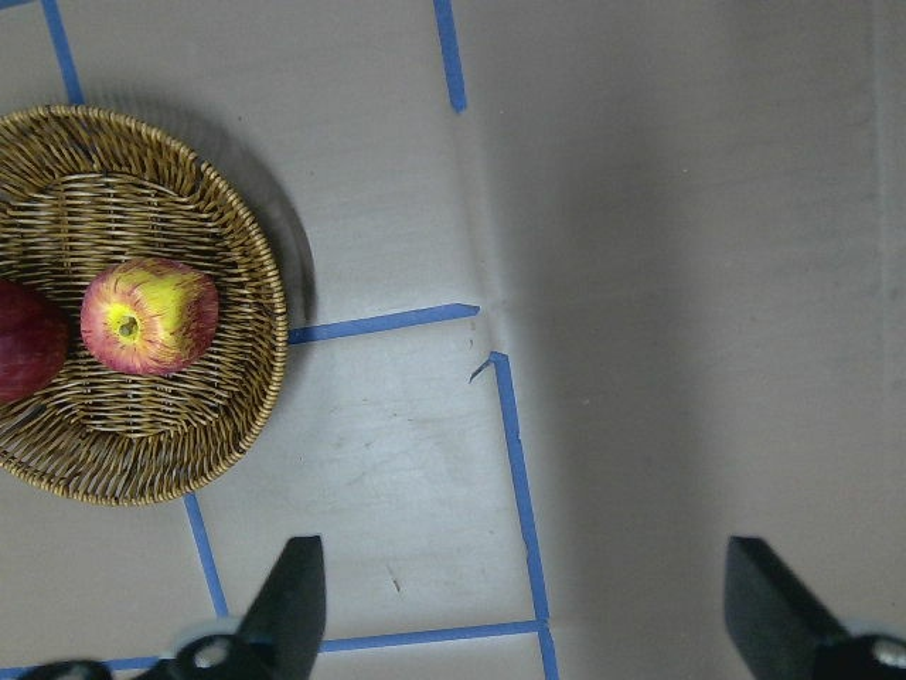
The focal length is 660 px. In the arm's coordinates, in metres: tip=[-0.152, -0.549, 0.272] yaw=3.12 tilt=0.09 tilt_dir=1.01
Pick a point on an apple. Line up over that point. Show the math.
Apple: at (149, 308)
Where the gripper would land: (511, 281)
Offset right in the image ≈ -0.198 m
Offset up in the image ≈ 0.001 m
Image right, in the arm's axes = (cos(yaw), sin(yaw)) = (cos(3.12), sin(3.12)) = (-1.000, 0.022)
Image up, in the arm's axes = (-sin(yaw), cos(yaw)) = (-0.022, -1.000)
Move = offset right × image right + offset up × image up = -0.198 × (-1.000, 0.022) + 0.001 × (-0.022, -1.000) = (0.198, -0.005) m
Goal = tip + move = (-0.152, -0.549) + (0.198, -0.005) = (0.046, -0.554) m
Length of the move = √(0.198² + (-0.005)²) = 0.198 m
Lined up already (within 0.02 m)? 0.198 ≥ 0.02, so no
